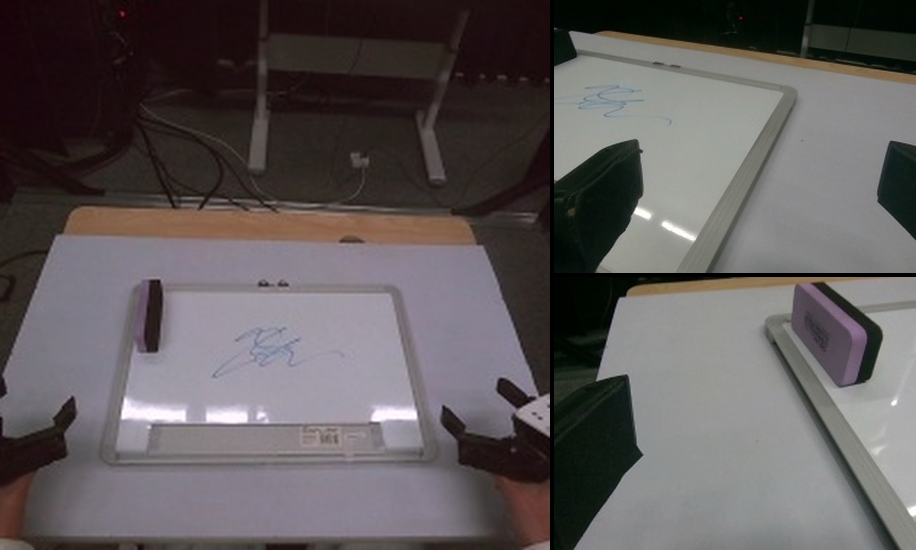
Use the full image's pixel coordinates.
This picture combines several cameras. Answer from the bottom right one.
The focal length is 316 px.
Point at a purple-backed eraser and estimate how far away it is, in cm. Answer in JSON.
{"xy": [835, 332], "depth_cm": 25.0}
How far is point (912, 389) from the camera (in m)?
0.259
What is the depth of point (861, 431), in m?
0.222
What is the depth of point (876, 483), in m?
0.187
